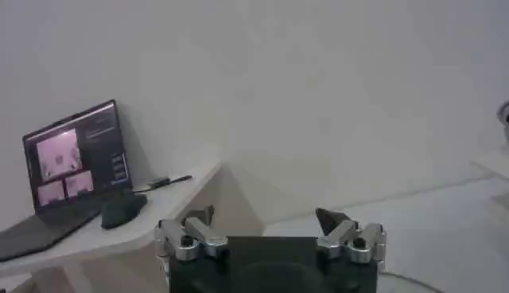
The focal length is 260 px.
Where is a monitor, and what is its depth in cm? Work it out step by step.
Position in the image: (75, 152)
Endpoints: (66, 118), (84, 195)
Apparent size = sqrt((84 - 66)^2 + (195 - 118)^2) = 79 px
Physical size ≈ 23.8 cm
Depth = focal length * physical size / apparent size = 260 * 23.8 / 79 = 78.3 cm
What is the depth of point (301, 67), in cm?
60.7
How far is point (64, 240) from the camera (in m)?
0.480
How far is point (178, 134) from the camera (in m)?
0.720
